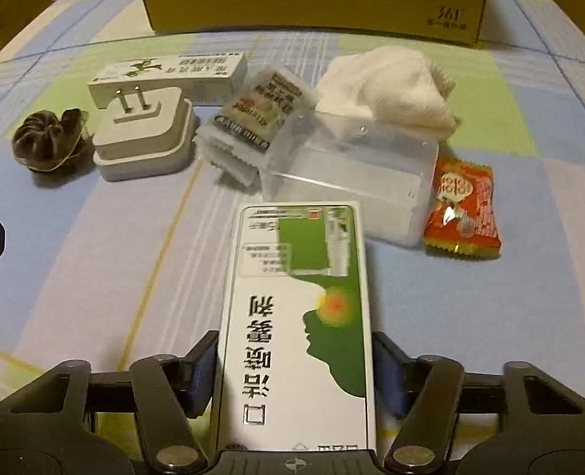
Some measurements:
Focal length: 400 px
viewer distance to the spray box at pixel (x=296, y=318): 12.8 cm
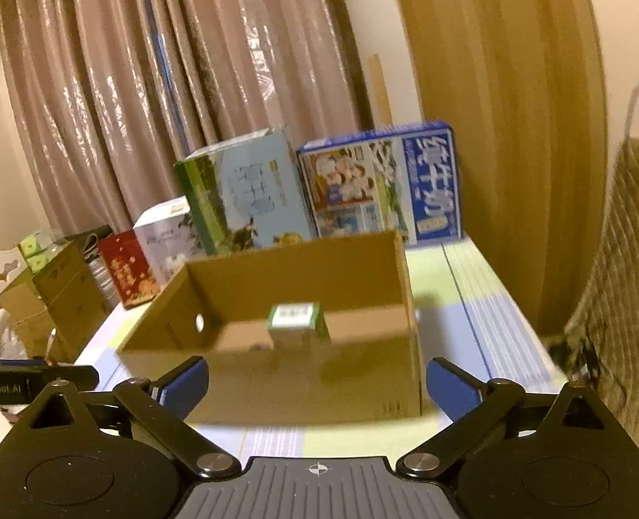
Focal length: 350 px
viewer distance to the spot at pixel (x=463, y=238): 64.9 cm
